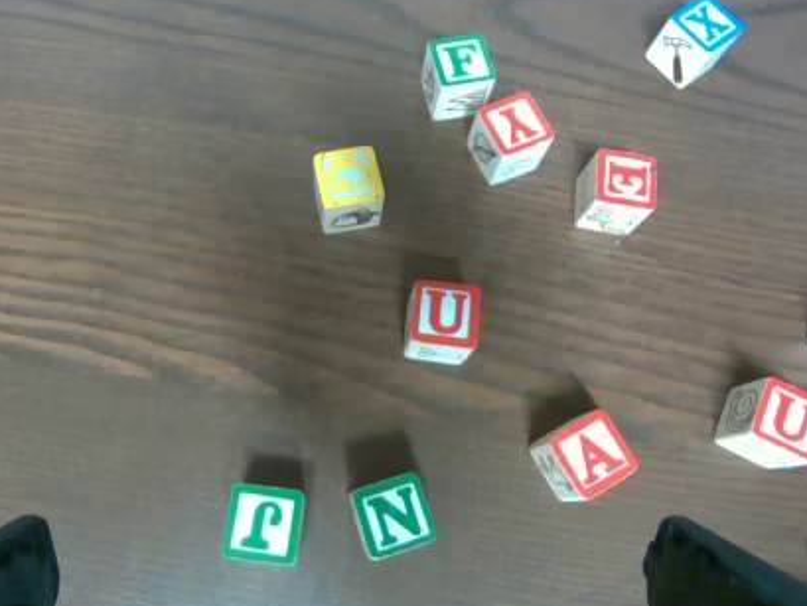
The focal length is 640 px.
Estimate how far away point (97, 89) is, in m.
0.356
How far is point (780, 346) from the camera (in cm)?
32.3
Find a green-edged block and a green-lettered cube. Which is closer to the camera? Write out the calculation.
Green-edged block: at (391, 504), depth ~ 26.5 cm
Green-lettered cube: at (456, 74), depth ~ 32.9 cm
Comparison: 26.5 < 32.9
Closer: green-edged block
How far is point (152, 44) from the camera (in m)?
0.365
